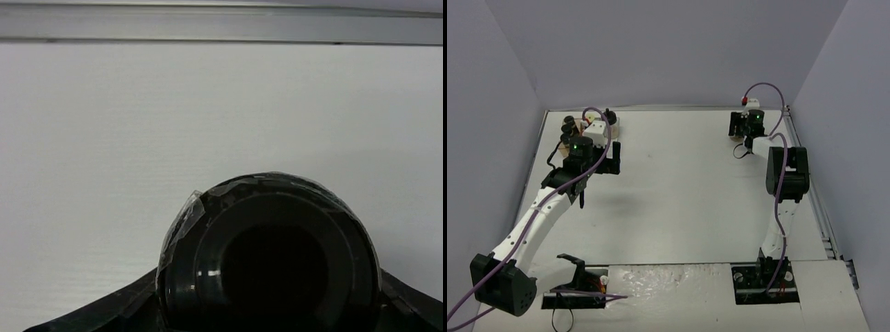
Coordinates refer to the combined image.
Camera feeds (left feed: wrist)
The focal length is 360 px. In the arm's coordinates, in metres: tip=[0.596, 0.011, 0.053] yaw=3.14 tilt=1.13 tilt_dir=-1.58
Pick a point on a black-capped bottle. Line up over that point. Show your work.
Black-capped bottle: at (267, 270)
Going straight down, the gripper lands at: (269, 264)
Error right in the image ≈ 0.000 m
Error up in the image ≈ -0.009 m
Image right, in the arm's axes = (cos(yaw), sin(yaw)) = (cos(3.14), sin(3.14)) = (-1.000, 0.002)
Image up, in the arm's axes = (-sin(yaw), cos(yaw)) = (-0.002, -1.000)
Move = error right · image right + error up · image up = 0.000 · (-1.000, 0.002) + (-0.009) · (-0.002, -1.000) = (0.000, 0.009) m
Target = tip + move = (0.596, 0.011) + (0.000, 0.009) = (0.596, 0.020) m
Distance to move = √(0.000² + 0.009²) = 0.009 m
Already lined up (within 0.02 m)? 0.009 < 0.02, so yes
